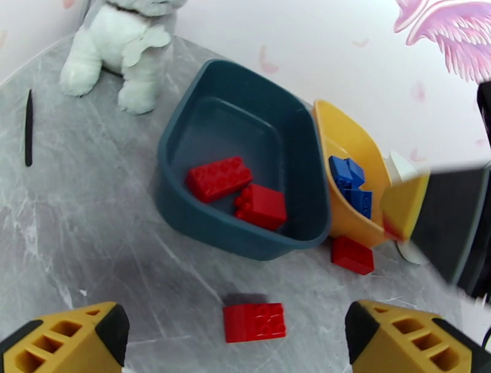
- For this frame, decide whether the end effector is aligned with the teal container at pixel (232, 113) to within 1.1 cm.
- No
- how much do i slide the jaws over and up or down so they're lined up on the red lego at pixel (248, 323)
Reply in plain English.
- Move 0.6 cm to the right and 9.1 cm down.
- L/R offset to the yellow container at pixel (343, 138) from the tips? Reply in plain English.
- 19.4 cm to the right.
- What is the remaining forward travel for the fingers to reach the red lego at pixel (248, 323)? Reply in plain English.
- Roughly 5.8 cm.
